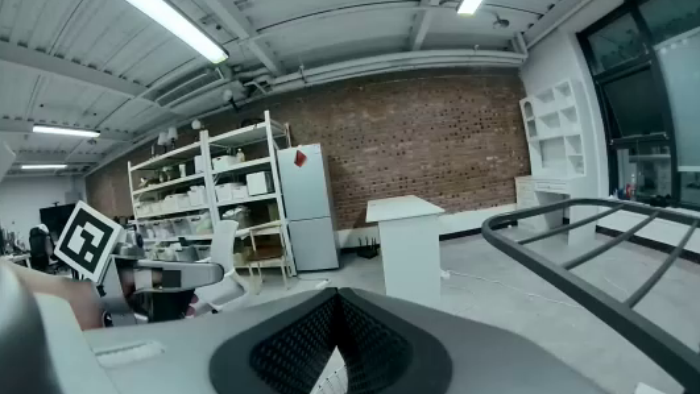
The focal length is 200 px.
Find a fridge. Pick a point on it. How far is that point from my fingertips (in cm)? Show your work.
Where the fingertips would meet: pixel (328, 284), depth ≈ 10.7 cm
Fridge: pixel (306, 207), depth ≈ 221.8 cm
Forward = object depth − fingertip depth = 221.8 − 10.7 = 211.1 cm
Right of the fingertips ≈ -37.6 cm
Down from the fingertips ≈ 13.1 cm
Distance = √(forward² + right² + down²) = √(211.1² + (-37.6)² + 13.1²) = 214.8 cm
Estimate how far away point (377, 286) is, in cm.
178.2
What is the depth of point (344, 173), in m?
2.766
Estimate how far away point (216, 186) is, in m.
2.329
